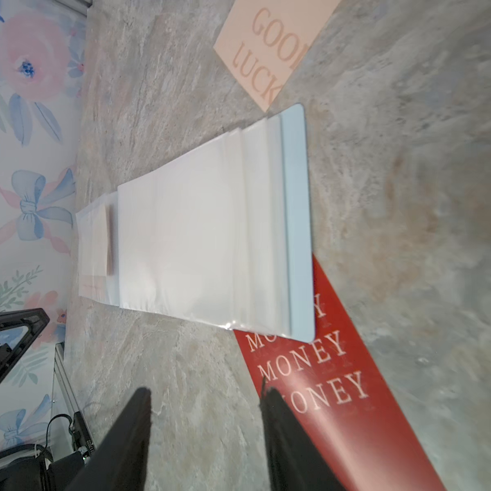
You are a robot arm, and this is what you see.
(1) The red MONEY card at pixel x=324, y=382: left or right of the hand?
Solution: Right
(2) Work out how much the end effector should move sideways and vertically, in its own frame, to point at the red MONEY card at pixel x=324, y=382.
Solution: 69 millimeters right; 59 millimeters down
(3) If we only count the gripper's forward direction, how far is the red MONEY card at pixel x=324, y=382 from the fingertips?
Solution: 55 millimeters
